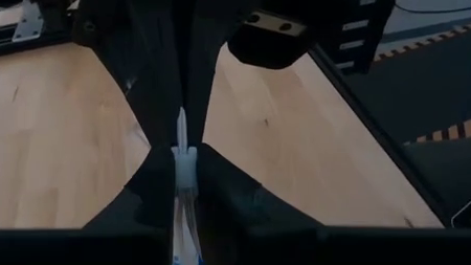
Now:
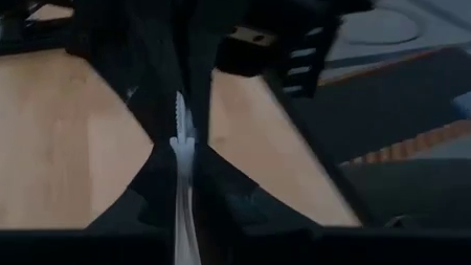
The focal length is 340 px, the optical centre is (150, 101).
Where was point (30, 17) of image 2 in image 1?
[70, 6]
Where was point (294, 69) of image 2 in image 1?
[345, 44]
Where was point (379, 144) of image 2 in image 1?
[448, 121]
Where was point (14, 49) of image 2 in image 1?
[56, 40]
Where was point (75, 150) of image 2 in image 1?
[119, 136]
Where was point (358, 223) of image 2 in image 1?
[427, 208]
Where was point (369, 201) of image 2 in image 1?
[441, 184]
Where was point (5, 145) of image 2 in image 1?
[52, 133]
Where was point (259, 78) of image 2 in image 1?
[307, 54]
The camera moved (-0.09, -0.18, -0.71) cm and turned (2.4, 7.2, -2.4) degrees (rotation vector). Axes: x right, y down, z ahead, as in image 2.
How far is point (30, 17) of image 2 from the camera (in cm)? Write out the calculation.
Same point in image 1: (70, 6)
Lens distortion: small
Corrected for the turn = (70, 6) rotated by (-2.4, -7.2, 2.4) degrees = (28, 14)
Disparity in y = 14 - 17 = -3 px, too small to triangulate
Depth by eye: about 59.7 cm
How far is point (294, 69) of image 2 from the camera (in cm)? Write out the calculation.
Same point in image 1: (345, 44)
Lens distortion: small
Corrected for the turn = (345, 44) rotated by (-2.4, -7.2, 2.4) degrees = (293, 68)
Disparity in x = 293 - 294 = -1 px, too small to triangulate
Depth by eye: about 67.0 cm
